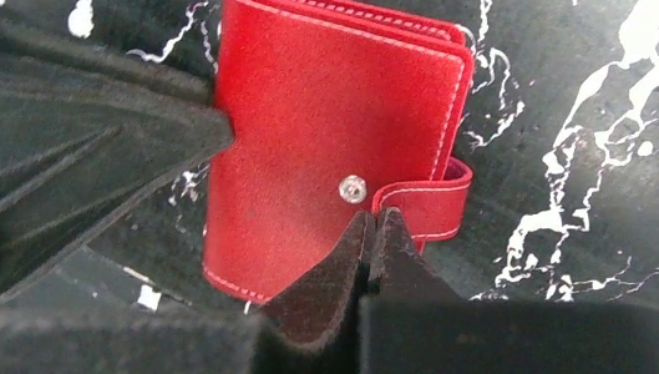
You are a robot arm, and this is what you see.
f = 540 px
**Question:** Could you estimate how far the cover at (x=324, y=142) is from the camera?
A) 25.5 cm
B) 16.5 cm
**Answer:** B

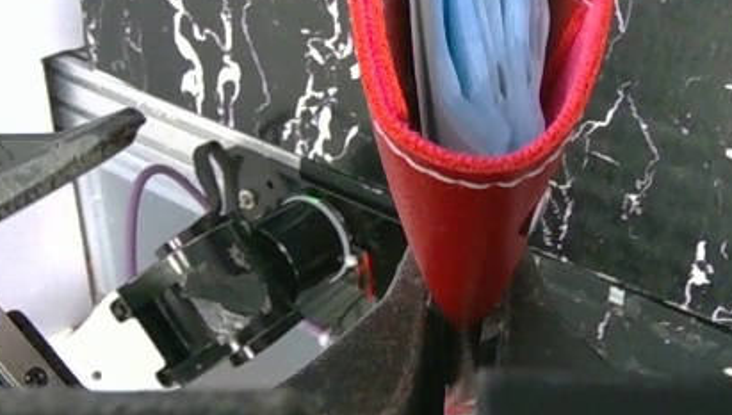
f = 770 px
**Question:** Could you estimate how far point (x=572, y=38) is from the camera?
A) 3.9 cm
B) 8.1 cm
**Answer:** B

